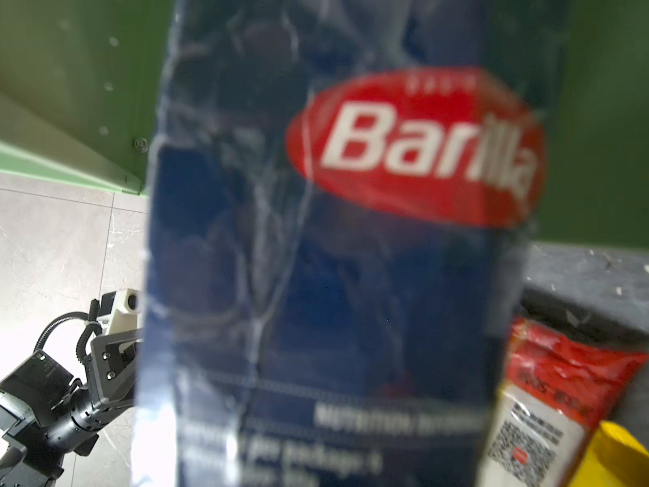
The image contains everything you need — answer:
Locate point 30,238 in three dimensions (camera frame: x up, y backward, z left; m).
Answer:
(0.011, -0.535, 0.655)

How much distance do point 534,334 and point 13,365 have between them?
90.5 cm

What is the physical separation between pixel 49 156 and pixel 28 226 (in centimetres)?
73.1

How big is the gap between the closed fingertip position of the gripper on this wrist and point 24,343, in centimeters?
80.4

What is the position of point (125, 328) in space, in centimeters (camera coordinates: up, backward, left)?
(-10.3, -32.7, 25.9)

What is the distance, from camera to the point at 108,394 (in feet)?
0.825

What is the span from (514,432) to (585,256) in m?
0.117

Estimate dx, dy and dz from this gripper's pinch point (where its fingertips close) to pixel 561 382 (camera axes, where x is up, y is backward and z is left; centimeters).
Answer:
(-2.2, -7.4, -14.2)

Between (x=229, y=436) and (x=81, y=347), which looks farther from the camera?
(x=81, y=347)

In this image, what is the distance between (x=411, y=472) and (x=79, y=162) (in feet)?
0.445

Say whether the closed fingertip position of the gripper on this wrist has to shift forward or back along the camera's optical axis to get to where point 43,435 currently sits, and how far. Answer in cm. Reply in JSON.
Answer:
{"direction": "forward", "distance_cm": 18.3}

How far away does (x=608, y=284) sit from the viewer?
0.572 feet

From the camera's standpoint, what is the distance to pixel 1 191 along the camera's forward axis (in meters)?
0.513

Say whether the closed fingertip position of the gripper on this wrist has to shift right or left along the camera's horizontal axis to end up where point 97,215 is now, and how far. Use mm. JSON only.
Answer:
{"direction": "left", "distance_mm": 528}

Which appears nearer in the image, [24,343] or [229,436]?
[229,436]

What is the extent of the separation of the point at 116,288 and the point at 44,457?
0.401 metres

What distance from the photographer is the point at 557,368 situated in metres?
0.169

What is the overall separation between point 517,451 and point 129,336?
1.190 ft

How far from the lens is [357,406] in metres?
0.064

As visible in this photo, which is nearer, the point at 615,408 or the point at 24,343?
the point at 615,408

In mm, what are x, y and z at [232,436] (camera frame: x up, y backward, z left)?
(-40, -59, 21)

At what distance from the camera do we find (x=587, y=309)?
0.593 feet

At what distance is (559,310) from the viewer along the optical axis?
191 mm

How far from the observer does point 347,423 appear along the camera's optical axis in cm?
6.3

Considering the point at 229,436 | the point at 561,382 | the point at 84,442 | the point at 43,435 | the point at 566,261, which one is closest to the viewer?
the point at 229,436

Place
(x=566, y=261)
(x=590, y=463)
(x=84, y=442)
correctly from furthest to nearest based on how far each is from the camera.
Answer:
(x=84, y=442), (x=566, y=261), (x=590, y=463)

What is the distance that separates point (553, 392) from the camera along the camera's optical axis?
16.9 centimetres
